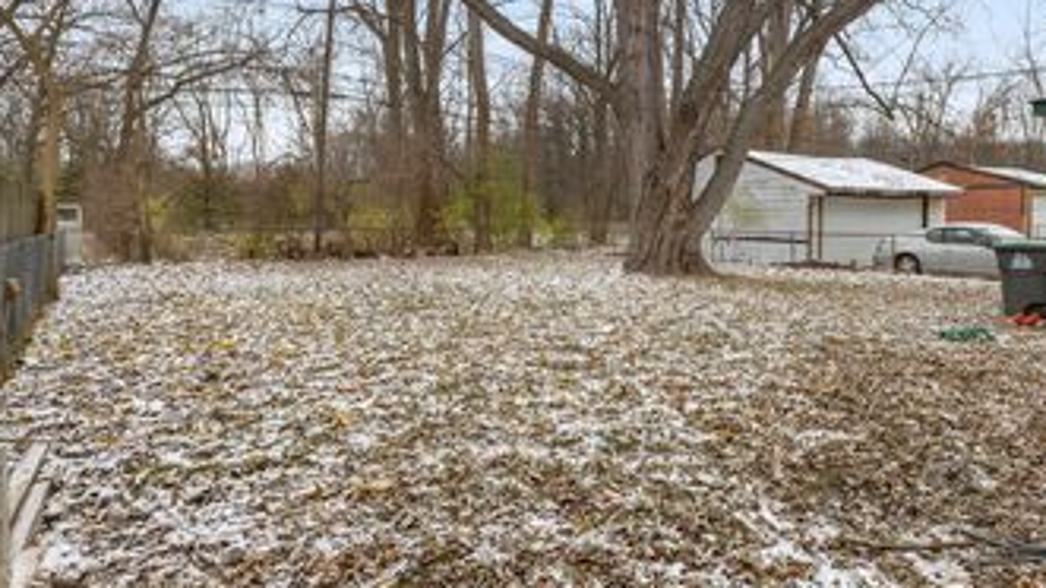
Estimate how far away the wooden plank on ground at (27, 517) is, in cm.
314.5
